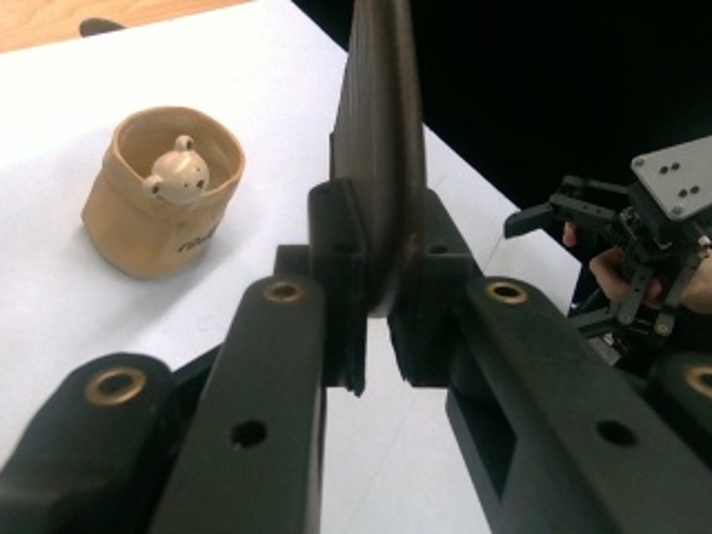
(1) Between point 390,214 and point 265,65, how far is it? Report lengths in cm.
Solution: About 46.8 centimeters, straight-line.
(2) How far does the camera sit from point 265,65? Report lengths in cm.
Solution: Around 49.3 centimeters.
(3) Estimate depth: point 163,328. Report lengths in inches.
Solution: 11.4 inches, roughly.
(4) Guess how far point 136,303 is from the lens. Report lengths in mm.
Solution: It's about 290 millimeters away.
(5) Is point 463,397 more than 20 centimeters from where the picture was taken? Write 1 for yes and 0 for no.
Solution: 0
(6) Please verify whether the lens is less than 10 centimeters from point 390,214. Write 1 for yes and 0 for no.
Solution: 1
